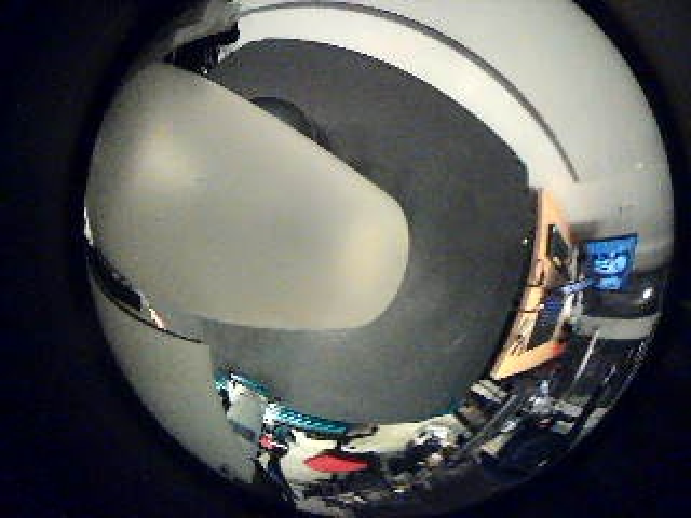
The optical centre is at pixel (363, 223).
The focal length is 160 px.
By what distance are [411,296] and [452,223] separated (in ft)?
0.534

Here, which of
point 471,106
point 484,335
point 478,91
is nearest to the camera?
point 484,335

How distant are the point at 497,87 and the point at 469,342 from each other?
618 millimetres

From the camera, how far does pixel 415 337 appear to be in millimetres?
252

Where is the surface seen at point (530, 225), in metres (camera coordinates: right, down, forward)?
(0.447, 0.027, 0.383)

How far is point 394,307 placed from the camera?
0.257m

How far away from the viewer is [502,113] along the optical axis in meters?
0.354

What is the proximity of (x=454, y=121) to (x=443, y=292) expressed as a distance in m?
0.419

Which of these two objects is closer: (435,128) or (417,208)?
(417,208)

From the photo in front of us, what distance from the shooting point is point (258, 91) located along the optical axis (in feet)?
0.936

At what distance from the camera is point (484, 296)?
0.983 feet

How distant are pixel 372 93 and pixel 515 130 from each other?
0.439 metres

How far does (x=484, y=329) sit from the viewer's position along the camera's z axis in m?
0.284

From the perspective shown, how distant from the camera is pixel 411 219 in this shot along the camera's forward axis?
29.8cm

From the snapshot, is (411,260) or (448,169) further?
(448,169)

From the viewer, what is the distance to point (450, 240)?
0.307 metres

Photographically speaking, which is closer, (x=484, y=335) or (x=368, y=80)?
(x=484, y=335)

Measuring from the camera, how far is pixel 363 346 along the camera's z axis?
0.231m

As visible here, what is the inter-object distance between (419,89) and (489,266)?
1.620 feet

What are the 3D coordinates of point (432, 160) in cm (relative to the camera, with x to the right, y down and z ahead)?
(11.3, -12.1, 33.7)

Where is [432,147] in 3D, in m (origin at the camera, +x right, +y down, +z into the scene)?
(0.117, -0.155, 0.344)

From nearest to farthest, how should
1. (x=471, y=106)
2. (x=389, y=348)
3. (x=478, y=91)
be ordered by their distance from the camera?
(x=389, y=348)
(x=478, y=91)
(x=471, y=106)

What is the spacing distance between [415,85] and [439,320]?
1.923 feet
